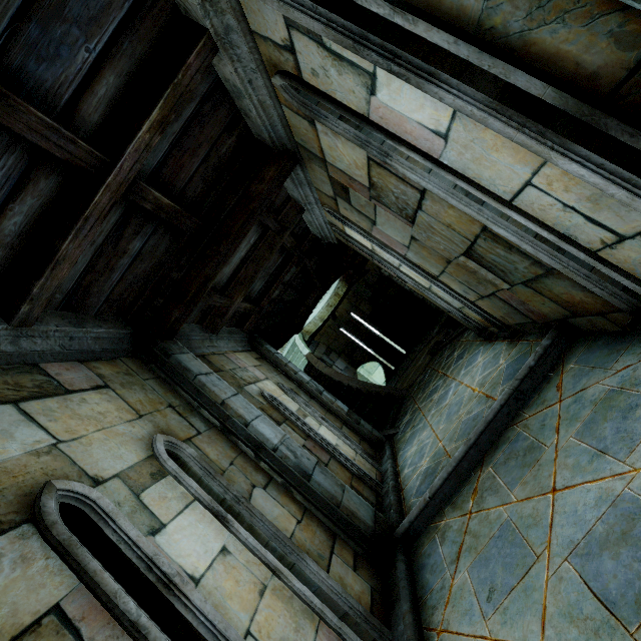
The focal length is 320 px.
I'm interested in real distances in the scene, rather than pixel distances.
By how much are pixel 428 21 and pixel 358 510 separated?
13.7 feet

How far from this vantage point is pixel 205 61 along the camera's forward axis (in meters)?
2.64

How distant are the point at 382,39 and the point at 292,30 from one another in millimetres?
777

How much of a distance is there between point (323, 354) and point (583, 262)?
1427 cm

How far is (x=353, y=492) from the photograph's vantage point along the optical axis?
398 centimetres

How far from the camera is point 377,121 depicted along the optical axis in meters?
2.46

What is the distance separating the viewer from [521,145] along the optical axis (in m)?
1.73

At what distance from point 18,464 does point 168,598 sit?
1.20 metres

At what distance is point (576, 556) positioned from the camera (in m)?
1.85

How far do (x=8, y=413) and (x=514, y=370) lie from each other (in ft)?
16.6

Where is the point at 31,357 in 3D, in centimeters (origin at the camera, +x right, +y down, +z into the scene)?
(-247, 31, 274)

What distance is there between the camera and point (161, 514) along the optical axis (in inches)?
88.9

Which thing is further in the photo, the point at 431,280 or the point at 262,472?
the point at 431,280

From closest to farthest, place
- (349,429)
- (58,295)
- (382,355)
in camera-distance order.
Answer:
(58,295)
(349,429)
(382,355)

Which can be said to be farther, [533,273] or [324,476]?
[324,476]

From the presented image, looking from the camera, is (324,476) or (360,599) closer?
(360,599)

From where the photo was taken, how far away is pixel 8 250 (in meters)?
2.58

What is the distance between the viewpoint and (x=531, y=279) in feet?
10.1

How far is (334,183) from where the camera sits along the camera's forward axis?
169 inches

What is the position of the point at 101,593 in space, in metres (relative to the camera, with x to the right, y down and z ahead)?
(-1.10, 1.38, 1.62)

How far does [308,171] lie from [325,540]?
14.7 feet

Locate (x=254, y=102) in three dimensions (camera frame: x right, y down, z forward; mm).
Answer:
(-674, -2240, 3295)

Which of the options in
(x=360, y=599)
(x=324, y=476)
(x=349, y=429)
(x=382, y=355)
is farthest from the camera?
(x=382, y=355)
